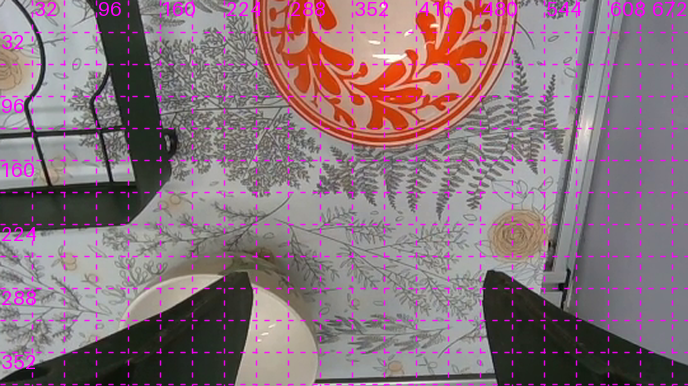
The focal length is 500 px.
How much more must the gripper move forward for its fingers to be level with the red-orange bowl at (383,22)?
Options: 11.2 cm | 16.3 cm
16.3 cm
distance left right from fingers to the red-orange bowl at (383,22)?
Right: 0.7 cm
